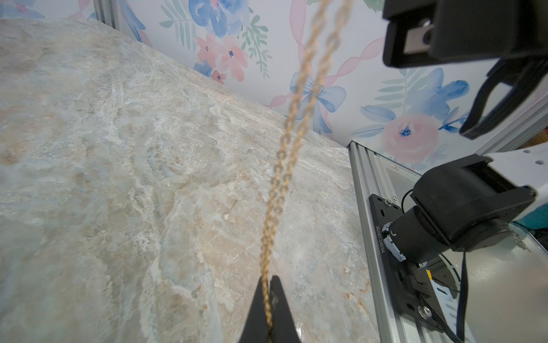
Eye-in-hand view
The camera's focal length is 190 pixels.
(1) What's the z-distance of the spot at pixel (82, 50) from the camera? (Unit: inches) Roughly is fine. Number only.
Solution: 14
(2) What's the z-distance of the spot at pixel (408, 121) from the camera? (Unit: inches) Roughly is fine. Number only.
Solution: 19
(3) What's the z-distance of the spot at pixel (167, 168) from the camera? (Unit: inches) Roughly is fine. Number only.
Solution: 10
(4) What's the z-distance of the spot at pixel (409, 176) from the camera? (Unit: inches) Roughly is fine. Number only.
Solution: 20
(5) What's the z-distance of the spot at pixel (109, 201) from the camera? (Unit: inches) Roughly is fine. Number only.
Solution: 8
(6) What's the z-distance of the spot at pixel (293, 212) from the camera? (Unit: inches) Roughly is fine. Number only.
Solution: 11
